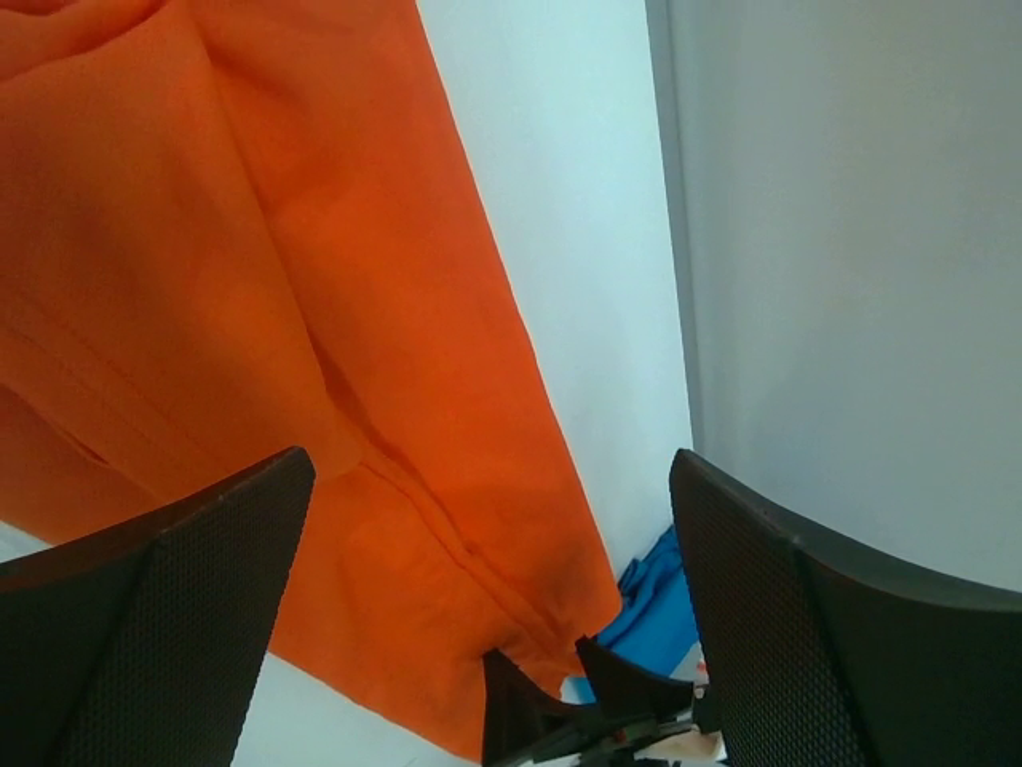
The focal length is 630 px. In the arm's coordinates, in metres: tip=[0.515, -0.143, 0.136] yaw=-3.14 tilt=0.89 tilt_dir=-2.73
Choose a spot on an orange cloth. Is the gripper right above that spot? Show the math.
Orange cloth: pixel (249, 264)
Spot straight below the gripper: (248, 318)
Offset right in the picture: about 0.005 m
Offset up in the picture: about 0.018 m
Picture right, in the arm's axes = (cos(yaw), sin(yaw)) = (cos(-3.14), sin(-3.14)) = (-1.000, -0.002)
Picture up, in the arm's axes = (-sin(yaw), cos(yaw)) = (0.002, -1.000)
Move = offset right * picture right + offset up * picture up = 0.005 * (-1.000, -0.002) + 0.018 * (0.002, -1.000) = (-0.005, -0.018) m
Target = tip + move = (0.515, -0.143) + (-0.005, -0.018) = (0.510, -0.161) m
Distance to move = sqrt((-0.005)^2 + (-0.018)^2) = 0.019 m
Lined up (within 0.02 m)? 0.019 < 0.02, so yes
